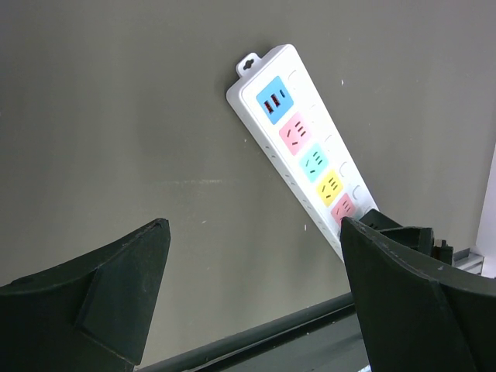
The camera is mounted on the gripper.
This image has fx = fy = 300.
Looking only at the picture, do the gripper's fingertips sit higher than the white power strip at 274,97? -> no
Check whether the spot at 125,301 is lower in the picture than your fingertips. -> yes
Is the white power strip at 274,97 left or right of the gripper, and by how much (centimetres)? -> 1.9 cm right
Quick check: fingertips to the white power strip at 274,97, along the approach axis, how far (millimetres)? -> approximately 169 mm
